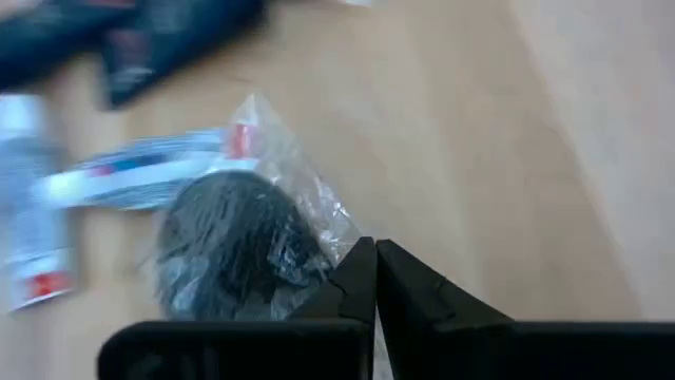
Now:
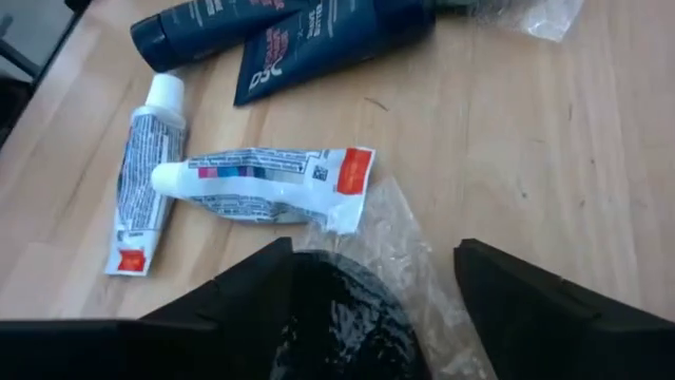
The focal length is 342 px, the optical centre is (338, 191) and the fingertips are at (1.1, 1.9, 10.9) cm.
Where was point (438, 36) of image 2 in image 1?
[273, 11]
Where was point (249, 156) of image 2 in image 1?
[140, 147]
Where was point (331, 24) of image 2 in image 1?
[175, 16]
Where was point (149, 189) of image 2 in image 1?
[33, 212]
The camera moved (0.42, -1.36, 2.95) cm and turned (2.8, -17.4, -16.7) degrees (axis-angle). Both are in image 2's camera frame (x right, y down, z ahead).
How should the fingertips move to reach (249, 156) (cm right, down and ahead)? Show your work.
Same point in image 1: (140, 147)
Lens distortion: small
With the camera's turn undone = (140, 147) rotated by (-2.8, 17.4, 16.7) degrees = (276, 133)
Disparity in x = 276 − 249 = 27 px
Pixels from centre = 276 − 338 = -62 px
Depth = (focal length × move right − pixels from centre × move ahead) / disparity = (342 × 0.42 − (-62) × 2.95) / 27 = (143.64 − (-182.9)) / 27 = 326.54 / 27 = 12.1 cm
Right of the camera = (x − centre x) × depth / focal length = (249 − 338) × 12.1 / 342 = -3.1 cm
Down from the camera = (y − centre y) × depth / focal length = (156 − 191) × 12.1 / 342 = -1.2 cm
Offset = (right, down, depth) − fingertips = (-3.1, -1.2, 12.1) − (1.1, 1.9, 10.9) = (-4.2, -3.1, 1.2) cm
Is that point where the fingertips would close? no
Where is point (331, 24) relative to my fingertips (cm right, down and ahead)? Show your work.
Same point in image 1: (175, 16)
Lens distortion: small, but there's too little parallax to triangulate reliably
Depth by eye ≈ 14.7 cm
Right of the camera = (x − centre x) × depth / focal length = (331 − 338) × 14.7 / 342 = -0.3 cm
Down from the camera = (y − centre y) × depth / focal length = (24 − 191) × 14.7 / 342 = -7.2 cm
Offset = (right, down, depth) − fingertips = (-0.3, -7.2, 14.7) − (1.1, 1.9, 10.9) = (-1.4, -9.1, 3.8) cm
Is that point where the fingertips would close? no
